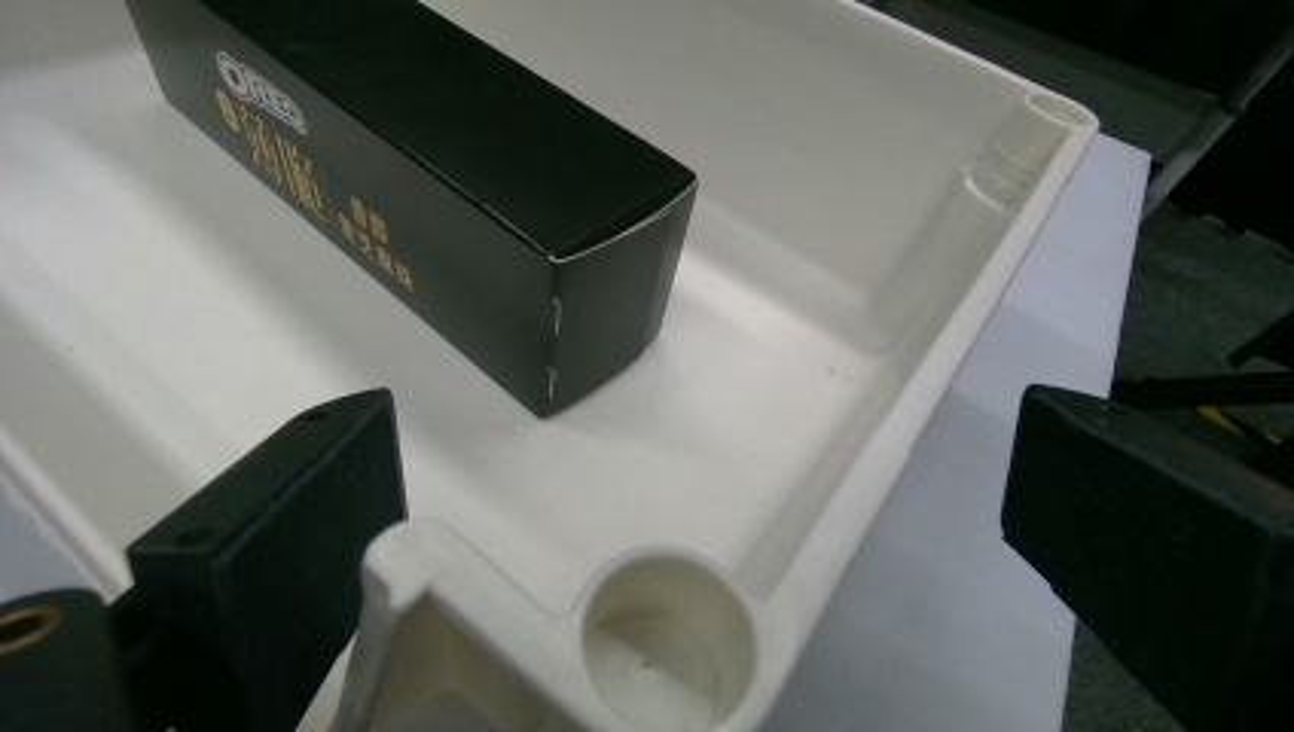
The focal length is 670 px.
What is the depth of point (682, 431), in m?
0.177
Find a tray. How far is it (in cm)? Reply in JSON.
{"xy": [743, 474], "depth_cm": 17.2}
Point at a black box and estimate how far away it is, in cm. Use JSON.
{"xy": [492, 196], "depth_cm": 13.7}
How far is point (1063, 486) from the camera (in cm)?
8.0
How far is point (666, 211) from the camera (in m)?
0.148
